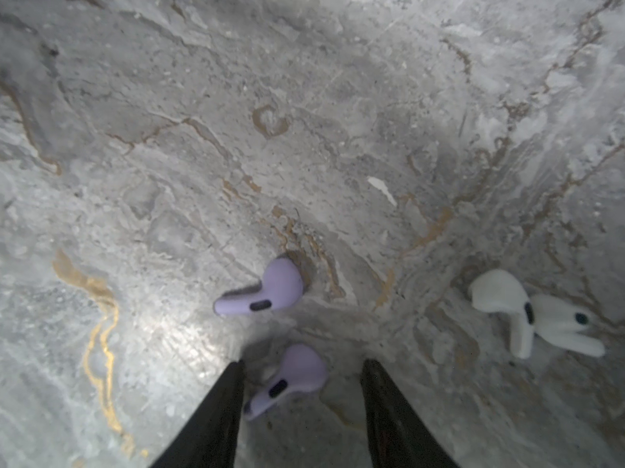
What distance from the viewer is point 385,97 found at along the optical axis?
0.345ft

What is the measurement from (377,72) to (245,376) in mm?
123

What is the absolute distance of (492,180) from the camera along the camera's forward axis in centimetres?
10.6

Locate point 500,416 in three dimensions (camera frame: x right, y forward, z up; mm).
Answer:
(71, 104, -65)

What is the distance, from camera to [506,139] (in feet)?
0.35

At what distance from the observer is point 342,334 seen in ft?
0.33

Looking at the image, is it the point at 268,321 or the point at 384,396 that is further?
the point at 268,321

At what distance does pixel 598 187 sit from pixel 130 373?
0.638 ft

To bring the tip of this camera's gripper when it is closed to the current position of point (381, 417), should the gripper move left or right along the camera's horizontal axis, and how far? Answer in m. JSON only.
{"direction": "right", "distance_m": 0.025}

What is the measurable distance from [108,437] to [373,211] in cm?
12.7

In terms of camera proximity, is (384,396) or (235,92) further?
(235,92)

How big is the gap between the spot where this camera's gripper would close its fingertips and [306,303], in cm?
2.4

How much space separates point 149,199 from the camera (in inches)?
3.91

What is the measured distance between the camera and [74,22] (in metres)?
0.10

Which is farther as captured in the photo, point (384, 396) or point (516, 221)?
point (516, 221)

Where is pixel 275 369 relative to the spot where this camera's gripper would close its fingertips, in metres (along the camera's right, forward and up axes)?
(-0.010, 0.005, 0.000)

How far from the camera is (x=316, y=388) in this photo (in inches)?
3.88

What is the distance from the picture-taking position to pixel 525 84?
108 mm

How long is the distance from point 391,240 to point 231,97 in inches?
3.25

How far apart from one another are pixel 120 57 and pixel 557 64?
17.7cm

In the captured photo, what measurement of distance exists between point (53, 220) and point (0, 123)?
4.3 cm

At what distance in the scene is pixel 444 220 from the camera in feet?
0.34

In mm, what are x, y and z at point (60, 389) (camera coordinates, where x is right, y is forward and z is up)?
(-94, 96, -54)

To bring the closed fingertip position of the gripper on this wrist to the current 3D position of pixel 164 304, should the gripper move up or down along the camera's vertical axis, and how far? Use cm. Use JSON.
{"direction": "up", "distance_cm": 2.3}

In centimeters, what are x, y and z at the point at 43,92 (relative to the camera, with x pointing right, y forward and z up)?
(-10.6, 9.8, 5.3)
